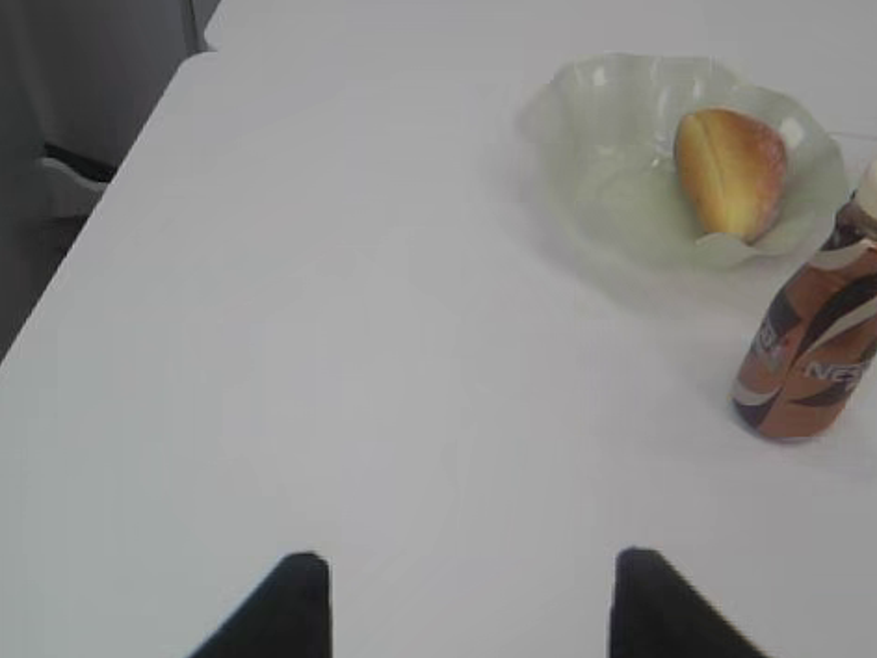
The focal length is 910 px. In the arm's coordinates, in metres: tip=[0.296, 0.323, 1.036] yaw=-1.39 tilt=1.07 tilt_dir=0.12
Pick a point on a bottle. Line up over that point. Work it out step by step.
Bottle: pixel (825, 303)
Spot straight below the gripper: below the picture
Offset right in the picture ≈ 0.197 m
Offset up in the picture ≈ 0.262 m
Picture right, in the arm's axes = (cos(yaw), sin(yaw)) = (cos(-1.39), sin(-1.39)) = (0.180, -0.984)
Picture up, in the arm's axes = (-sin(yaw), cos(yaw)) = (0.984, 0.180)
Move = offset right × picture right + offset up × picture up = 0.197 × (0.180, -0.984) + 0.262 × (0.984, 0.180) = (0.293, -0.147) m
Target = tip + move = (0.296, 0.323) + (0.293, -0.147) = (0.589, 0.176) m
Distance to move = √(0.293² + (-0.147)²) = 0.328 m
Lined up already (within 0.02 m)? 0.328 ≥ 0.02, so no
